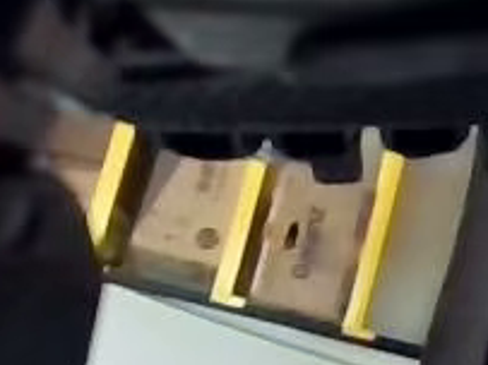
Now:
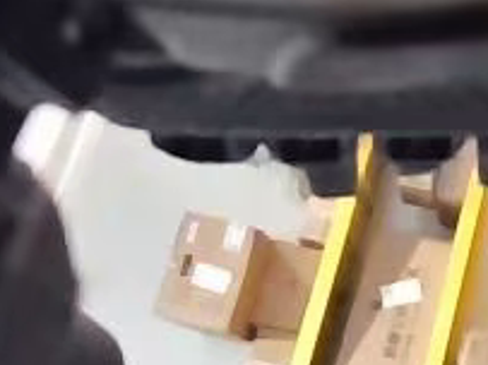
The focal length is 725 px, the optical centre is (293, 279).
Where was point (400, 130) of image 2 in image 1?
on the gripper
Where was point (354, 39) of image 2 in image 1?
on the gripper
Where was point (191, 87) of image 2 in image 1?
on the gripper
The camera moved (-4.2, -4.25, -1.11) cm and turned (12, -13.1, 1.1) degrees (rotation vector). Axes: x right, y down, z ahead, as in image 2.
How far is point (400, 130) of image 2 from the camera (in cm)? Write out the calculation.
Match in image 1: it moves with the camera, so can't triangulate
Depth ≈ 7.8 cm
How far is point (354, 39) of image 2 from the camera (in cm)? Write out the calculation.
Match in image 1: it moves with the camera, so can't triangulate
Depth ≈ 6.1 cm
